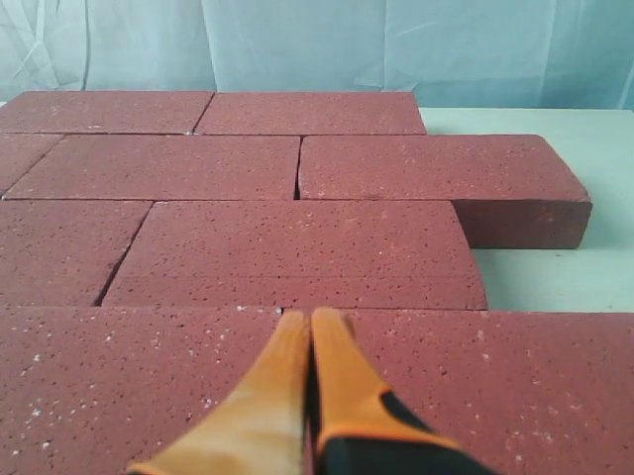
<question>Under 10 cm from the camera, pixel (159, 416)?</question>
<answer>No</answer>
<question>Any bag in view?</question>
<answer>No</answer>
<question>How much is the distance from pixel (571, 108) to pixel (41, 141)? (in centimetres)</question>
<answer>65.2 cm</answer>
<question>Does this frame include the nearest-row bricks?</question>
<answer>Yes</answer>
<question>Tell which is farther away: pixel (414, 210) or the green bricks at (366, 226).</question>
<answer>I can't tell, because I don't see any green bricks.</answer>
